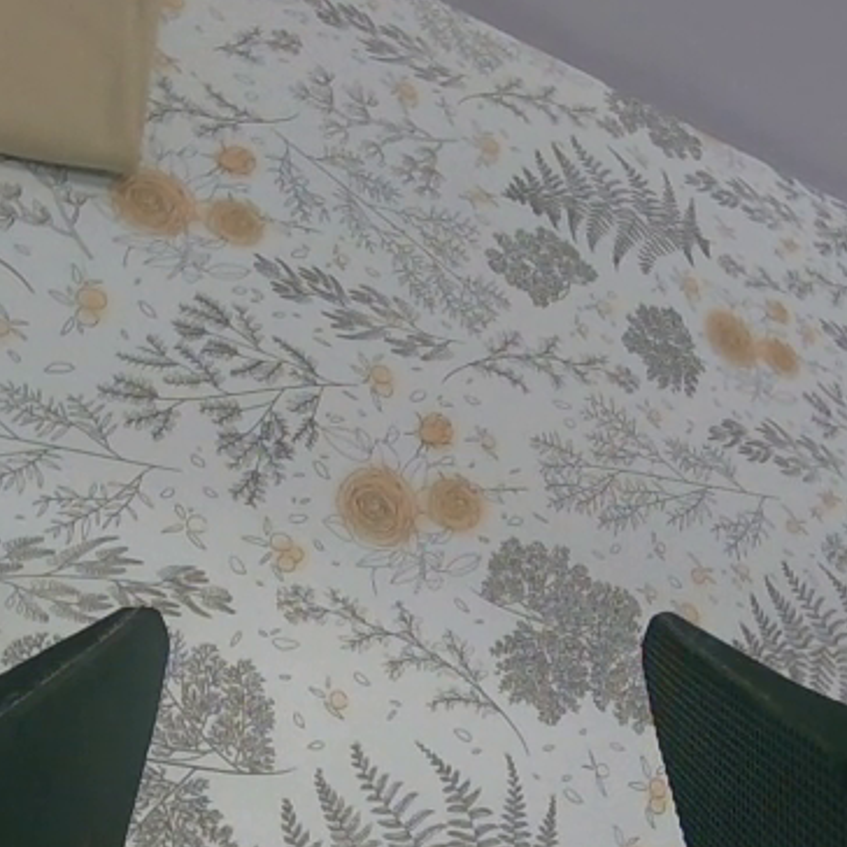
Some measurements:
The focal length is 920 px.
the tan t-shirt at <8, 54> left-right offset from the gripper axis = Left by 18.0 cm.
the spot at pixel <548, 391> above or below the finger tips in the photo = Above.
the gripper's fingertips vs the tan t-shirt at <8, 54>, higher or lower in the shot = Lower.
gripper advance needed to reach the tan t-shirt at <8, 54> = 33.9 cm.
